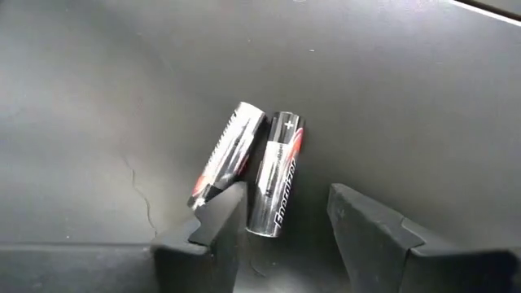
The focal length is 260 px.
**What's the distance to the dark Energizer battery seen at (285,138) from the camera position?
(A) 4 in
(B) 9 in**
(A) 4 in

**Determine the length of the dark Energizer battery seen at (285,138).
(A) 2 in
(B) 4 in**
(A) 2 in

